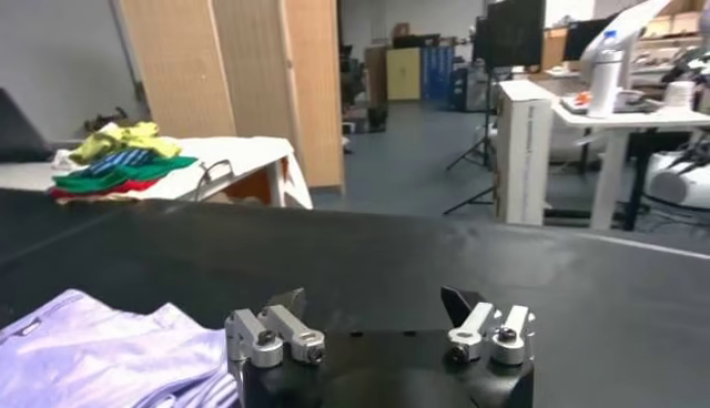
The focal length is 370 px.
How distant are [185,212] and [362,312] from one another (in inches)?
18.65

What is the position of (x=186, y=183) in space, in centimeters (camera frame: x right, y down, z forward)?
(-42.5, -6.6, 90.9)

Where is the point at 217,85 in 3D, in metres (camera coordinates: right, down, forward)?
(-0.882, -0.787, 2.307)

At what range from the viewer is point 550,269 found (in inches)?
16.87

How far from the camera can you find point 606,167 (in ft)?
4.070

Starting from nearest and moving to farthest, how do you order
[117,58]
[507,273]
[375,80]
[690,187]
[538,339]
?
[538,339], [507,273], [690,187], [117,58], [375,80]

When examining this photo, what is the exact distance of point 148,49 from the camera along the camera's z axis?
6.939 ft

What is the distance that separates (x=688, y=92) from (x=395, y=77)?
6.783 meters

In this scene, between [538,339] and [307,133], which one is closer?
[538,339]

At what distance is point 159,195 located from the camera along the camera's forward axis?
2.727ft

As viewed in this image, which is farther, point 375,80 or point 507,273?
point 375,80

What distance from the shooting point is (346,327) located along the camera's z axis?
37.3 cm

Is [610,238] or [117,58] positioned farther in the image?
[117,58]

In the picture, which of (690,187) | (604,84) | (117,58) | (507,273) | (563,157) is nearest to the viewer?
(507,273)

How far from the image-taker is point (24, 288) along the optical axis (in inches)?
19.67

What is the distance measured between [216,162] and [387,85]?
6.990 meters

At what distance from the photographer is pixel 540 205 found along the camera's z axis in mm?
1188

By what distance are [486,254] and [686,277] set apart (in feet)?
0.676

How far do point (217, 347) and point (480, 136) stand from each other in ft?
11.966

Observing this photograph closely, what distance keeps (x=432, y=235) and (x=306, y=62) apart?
2.169 metres

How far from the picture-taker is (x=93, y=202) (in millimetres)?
811

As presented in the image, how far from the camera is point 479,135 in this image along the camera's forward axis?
3.630 m

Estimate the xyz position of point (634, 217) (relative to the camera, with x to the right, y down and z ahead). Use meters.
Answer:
(1.504, 0.043, 1.961)
